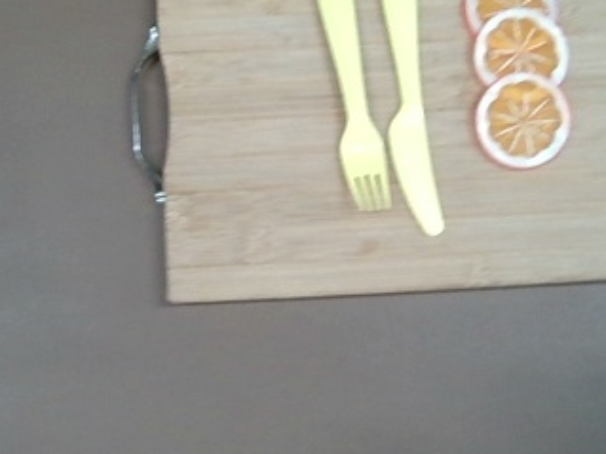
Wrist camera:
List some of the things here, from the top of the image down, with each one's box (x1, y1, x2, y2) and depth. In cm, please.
- orange slice: [473, 9, 568, 85], 44.7 cm
- orange slice: [475, 72, 570, 169], 44.1 cm

